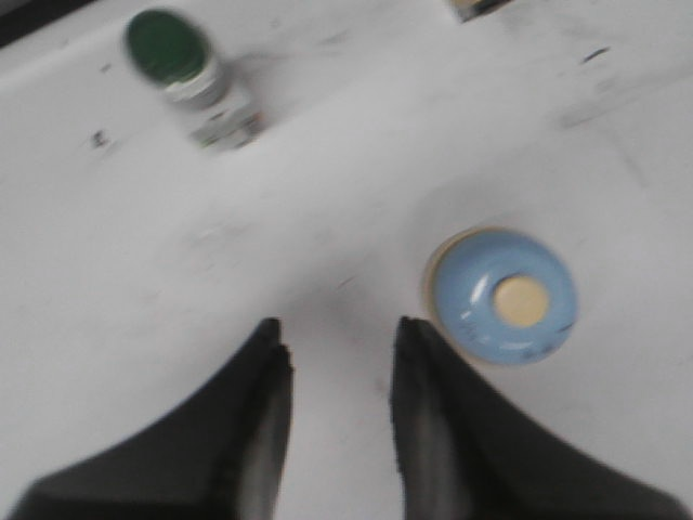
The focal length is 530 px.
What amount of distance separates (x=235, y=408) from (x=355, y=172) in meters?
0.178

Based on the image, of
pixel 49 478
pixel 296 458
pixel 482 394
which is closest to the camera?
pixel 49 478

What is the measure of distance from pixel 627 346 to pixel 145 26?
0.234 m

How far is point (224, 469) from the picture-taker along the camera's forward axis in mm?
63

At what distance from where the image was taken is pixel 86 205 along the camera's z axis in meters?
0.247

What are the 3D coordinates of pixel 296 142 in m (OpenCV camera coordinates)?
(-0.024, -0.044, 0.250)

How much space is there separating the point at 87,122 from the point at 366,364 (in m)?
0.171

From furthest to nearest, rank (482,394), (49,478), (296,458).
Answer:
(296,458) → (482,394) → (49,478)

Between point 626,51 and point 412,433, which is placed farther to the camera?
point 626,51

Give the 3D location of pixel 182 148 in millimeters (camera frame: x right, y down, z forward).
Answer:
(-77, -41, 249)

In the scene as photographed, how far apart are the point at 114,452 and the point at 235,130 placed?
17.0 cm

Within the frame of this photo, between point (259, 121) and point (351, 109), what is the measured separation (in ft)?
0.143

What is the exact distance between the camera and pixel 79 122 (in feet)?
0.821

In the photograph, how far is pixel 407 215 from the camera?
0.247 meters

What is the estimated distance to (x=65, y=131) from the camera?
0.250m

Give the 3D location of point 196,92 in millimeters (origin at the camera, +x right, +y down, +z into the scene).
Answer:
(-52, -50, 185)

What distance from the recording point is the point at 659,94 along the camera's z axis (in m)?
0.253

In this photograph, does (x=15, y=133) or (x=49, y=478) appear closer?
(x=49, y=478)

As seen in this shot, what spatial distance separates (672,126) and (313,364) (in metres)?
0.201

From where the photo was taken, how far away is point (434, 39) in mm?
255

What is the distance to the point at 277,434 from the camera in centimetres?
10.3

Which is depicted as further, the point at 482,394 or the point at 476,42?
the point at 476,42

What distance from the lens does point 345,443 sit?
237 millimetres
